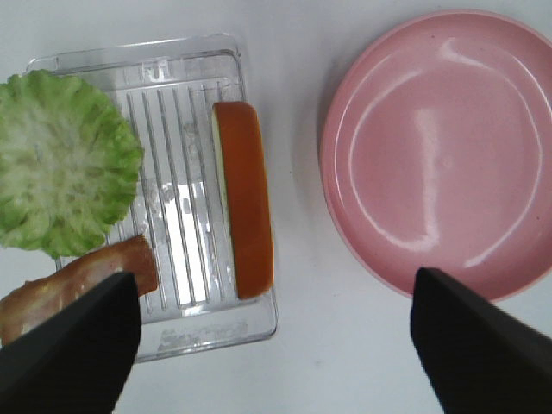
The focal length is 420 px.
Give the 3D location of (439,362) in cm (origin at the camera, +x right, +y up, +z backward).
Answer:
(4.0, -4.3, -10.5)

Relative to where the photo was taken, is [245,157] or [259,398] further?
[259,398]

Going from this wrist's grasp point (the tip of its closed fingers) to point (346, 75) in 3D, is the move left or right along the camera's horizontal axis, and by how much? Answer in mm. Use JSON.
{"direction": "right", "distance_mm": 51}

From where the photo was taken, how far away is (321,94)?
12.85 inches

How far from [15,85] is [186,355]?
0.218 m

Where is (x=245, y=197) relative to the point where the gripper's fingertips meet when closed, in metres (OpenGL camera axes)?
(-0.013, 0.027, -0.064)

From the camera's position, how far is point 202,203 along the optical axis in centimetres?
32.1

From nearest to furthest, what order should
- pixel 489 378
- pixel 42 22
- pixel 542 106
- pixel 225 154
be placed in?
pixel 489 378
pixel 225 154
pixel 42 22
pixel 542 106

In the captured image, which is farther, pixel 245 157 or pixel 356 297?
pixel 356 297

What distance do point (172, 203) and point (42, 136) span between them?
97mm

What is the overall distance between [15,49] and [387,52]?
0.870ft

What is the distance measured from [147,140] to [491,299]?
0.279m

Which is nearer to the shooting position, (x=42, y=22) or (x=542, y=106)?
(x=42, y=22)

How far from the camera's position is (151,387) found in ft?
1.063

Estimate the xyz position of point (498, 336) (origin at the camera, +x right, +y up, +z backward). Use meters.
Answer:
(0.043, -0.028, -0.082)

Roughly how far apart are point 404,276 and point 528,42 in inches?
7.58

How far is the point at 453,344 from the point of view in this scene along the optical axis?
0.098 m

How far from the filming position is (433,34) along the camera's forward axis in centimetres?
31.6

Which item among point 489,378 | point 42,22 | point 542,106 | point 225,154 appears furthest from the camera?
point 542,106

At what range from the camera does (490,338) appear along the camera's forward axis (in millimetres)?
83

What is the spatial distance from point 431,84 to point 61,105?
26.2 cm

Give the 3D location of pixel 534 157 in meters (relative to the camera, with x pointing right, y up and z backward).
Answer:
(0.203, 0.024, -0.335)

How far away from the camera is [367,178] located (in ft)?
1.071

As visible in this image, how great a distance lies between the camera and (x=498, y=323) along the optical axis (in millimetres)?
87

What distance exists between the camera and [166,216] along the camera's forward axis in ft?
1.048

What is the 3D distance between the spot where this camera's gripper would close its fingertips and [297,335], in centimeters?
22.8

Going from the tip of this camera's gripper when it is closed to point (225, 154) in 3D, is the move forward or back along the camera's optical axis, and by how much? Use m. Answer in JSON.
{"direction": "forward", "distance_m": 0.065}
